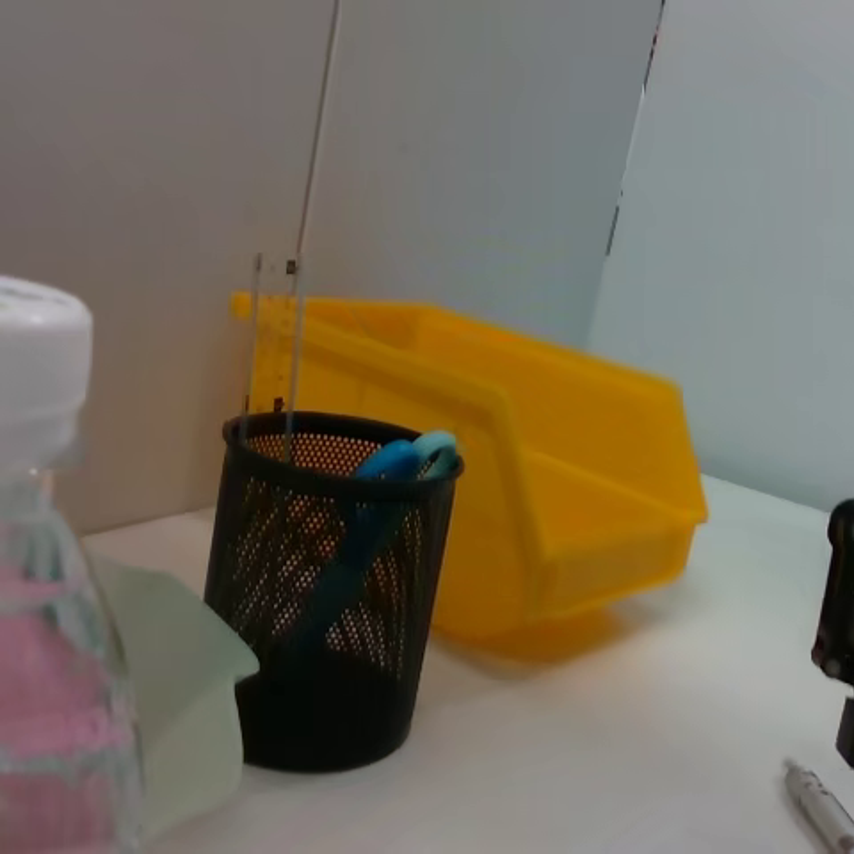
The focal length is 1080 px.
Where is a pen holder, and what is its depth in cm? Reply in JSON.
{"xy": [326, 559], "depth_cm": 34.9}
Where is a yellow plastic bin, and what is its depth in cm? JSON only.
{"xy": [579, 502], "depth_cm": 57.9}
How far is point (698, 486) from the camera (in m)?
0.55
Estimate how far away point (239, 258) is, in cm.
55.9
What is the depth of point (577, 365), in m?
0.58
